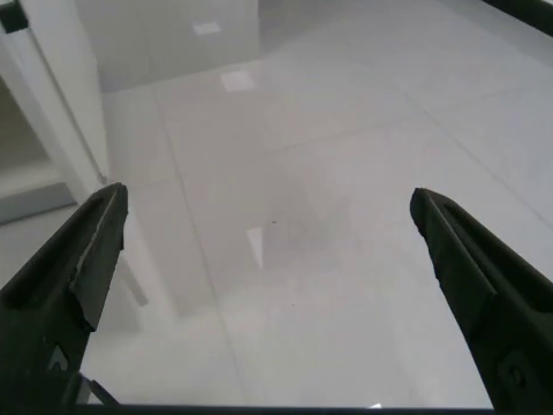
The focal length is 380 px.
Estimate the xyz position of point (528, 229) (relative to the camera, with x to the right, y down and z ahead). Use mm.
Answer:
(536, 48, 836)

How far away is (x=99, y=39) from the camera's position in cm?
108.8

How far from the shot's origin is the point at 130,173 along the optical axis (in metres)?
0.964

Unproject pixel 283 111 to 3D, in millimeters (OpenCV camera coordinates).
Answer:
(20, -285, 1107)

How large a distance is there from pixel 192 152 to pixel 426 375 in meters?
0.745

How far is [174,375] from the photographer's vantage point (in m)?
0.650

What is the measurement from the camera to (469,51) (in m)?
1.278

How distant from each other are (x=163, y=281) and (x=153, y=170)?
34.3cm

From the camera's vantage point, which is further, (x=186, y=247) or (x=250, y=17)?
(x=250, y=17)

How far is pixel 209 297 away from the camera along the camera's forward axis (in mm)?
741

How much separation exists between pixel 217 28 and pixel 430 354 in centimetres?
109.9

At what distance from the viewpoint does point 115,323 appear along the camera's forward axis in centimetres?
70.7

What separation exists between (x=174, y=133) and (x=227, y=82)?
0.283m

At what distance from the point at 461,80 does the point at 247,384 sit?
1.072 metres

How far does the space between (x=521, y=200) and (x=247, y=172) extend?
0.639 meters

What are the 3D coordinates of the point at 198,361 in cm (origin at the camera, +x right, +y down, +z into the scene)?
(-14.2, 28.1, 66.4)

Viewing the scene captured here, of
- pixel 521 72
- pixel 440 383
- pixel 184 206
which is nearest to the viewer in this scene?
pixel 440 383

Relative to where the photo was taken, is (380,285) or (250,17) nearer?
(380,285)

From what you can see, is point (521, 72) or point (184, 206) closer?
point (184, 206)

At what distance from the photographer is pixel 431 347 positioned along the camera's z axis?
0.681m

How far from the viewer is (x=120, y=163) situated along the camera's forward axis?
3.247ft

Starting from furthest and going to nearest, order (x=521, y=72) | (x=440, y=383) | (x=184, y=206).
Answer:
(x=521, y=72) → (x=184, y=206) → (x=440, y=383)

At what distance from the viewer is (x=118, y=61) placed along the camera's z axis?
115.6cm
